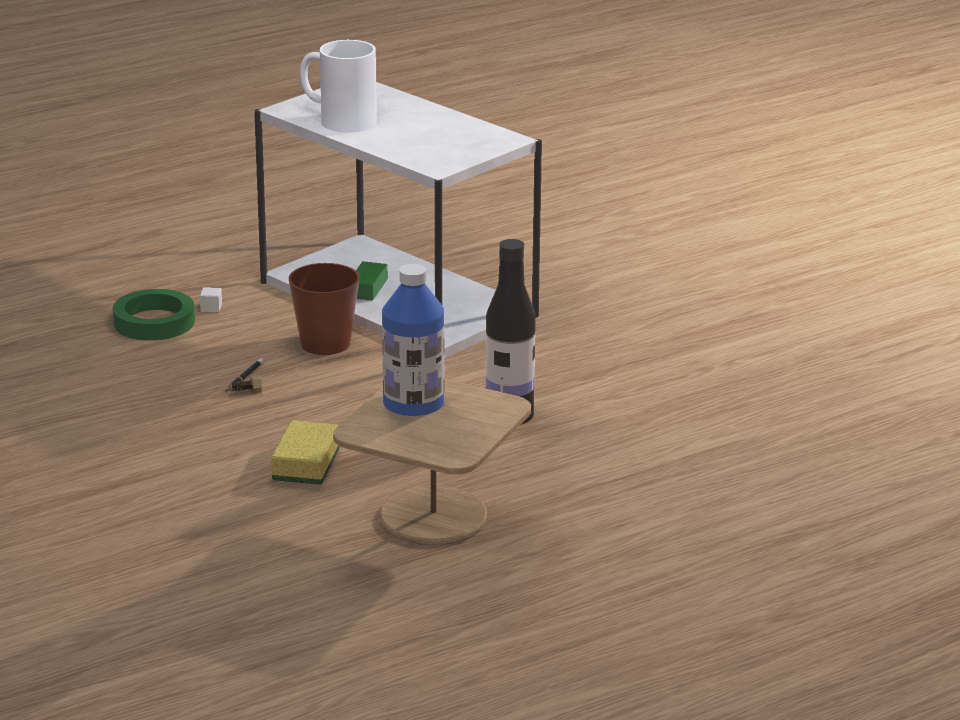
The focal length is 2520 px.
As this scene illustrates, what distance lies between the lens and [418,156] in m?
3.199

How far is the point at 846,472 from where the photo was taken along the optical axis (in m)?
2.994

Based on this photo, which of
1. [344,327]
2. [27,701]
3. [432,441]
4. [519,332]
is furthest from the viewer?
[344,327]

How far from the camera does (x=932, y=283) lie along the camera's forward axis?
3.463 metres

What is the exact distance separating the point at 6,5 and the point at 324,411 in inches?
64.63

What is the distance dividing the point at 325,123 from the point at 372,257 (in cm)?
27.5

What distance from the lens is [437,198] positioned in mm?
3138

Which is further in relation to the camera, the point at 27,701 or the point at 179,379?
the point at 179,379

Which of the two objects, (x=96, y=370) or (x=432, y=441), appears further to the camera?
(x=96, y=370)

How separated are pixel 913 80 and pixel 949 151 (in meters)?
0.307

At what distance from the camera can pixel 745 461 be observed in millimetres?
3016

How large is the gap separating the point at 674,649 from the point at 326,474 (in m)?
0.531

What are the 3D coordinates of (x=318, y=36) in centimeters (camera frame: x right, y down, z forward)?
(-27.7, -55.6, 433.1)

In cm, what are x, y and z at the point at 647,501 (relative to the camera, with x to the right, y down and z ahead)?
(19.5, 16.4, 293.1)

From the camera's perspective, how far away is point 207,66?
4198 mm

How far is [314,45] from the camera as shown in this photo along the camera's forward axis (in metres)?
4.291

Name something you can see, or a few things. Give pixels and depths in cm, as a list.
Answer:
- cube [211,300]: 335.9 cm
- block [371,279]: 337.4 cm

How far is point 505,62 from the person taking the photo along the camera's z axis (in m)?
4.223
